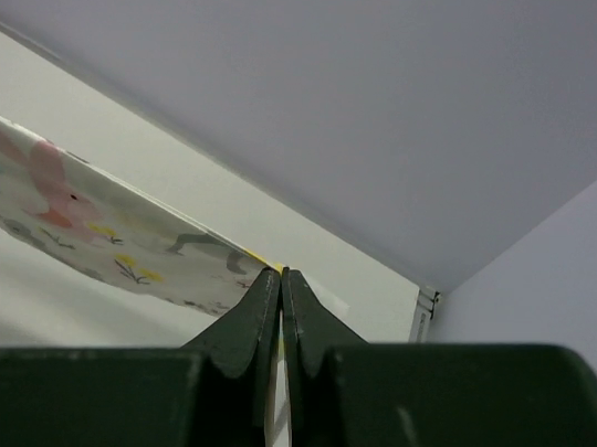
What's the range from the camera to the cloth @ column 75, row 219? ~17.7 cm.
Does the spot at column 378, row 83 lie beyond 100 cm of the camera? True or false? False.
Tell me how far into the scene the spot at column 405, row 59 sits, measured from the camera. ~65.7 cm.
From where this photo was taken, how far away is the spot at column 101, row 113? ~84.1 cm.
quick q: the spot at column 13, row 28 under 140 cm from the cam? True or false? True.
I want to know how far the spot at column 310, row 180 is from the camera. ~86.7 cm.
